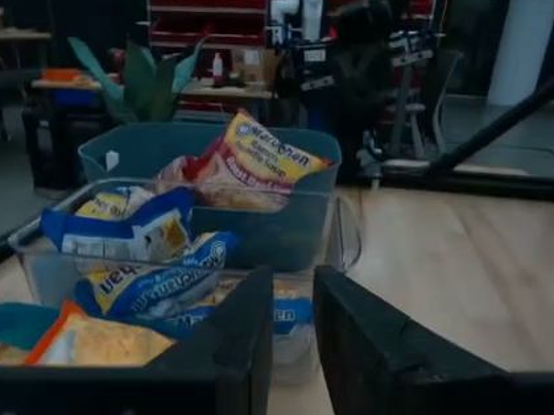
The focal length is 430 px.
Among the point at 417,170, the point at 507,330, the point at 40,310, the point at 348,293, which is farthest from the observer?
the point at 417,170

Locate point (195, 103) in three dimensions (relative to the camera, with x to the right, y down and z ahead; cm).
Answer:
(-63.8, -81.6, 334.0)

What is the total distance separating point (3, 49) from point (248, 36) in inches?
87.67

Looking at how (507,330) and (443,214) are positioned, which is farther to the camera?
(443,214)

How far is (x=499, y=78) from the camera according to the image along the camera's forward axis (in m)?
4.620

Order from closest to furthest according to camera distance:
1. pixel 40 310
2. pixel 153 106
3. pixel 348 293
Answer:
pixel 348 293 < pixel 40 310 < pixel 153 106

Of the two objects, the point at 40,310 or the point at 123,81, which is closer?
the point at 40,310

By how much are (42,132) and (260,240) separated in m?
3.152

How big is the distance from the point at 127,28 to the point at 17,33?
3.106ft

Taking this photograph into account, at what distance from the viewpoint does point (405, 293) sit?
1.408ft

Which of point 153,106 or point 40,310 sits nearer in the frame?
point 40,310

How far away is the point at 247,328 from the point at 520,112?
74.0cm

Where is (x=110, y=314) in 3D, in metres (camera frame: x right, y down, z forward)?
(-0.120, 0.077, 0.301)

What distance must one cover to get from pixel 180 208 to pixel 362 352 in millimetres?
270

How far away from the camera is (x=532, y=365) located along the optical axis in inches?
13.53

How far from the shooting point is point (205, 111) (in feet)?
11.328

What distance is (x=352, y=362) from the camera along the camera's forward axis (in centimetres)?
7.6

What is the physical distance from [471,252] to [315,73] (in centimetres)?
30.9

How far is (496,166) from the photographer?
826 millimetres

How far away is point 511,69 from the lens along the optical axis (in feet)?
14.945

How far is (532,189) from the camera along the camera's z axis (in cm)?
71.6

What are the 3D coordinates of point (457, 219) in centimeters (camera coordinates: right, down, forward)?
(25.8, 1.7, 62.3)

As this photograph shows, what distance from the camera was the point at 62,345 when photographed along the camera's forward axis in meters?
0.226
